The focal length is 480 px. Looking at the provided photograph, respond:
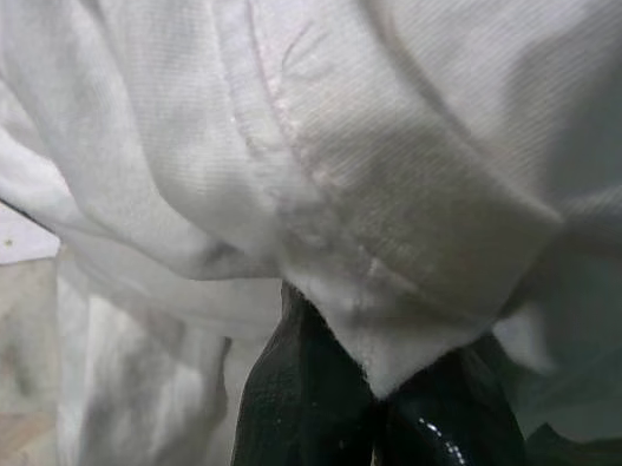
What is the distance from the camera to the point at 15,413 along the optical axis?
0.77m

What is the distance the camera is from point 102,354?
0.483ft

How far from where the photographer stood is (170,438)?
14.4 cm

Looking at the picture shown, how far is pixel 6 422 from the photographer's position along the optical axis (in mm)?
765

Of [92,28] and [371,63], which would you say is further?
[92,28]

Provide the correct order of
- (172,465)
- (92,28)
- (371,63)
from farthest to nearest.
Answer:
(172,465)
(92,28)
(371,63)

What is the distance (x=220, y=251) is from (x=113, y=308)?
0.289 feet

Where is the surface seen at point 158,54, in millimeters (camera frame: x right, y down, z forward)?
(-20, -24, 64)

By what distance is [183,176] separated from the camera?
6.3 cm

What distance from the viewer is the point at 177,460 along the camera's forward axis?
145 millimetres

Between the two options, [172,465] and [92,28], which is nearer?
[92,28]

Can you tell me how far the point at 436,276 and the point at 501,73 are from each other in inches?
0.98

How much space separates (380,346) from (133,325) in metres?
0.11

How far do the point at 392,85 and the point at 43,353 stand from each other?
911mm

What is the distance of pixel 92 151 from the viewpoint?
87 millimetres

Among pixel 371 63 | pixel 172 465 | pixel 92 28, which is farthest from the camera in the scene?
pixel 172 465

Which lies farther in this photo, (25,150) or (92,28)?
(25,150)

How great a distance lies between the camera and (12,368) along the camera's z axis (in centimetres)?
80.6

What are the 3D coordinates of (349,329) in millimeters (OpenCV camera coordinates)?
(5, 12, 61)

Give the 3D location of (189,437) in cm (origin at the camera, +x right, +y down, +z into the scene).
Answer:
(-3.7, 6.2, 14.5)

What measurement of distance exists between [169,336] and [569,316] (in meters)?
0.11

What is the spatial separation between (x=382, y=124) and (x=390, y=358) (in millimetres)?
29

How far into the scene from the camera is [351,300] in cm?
6.0
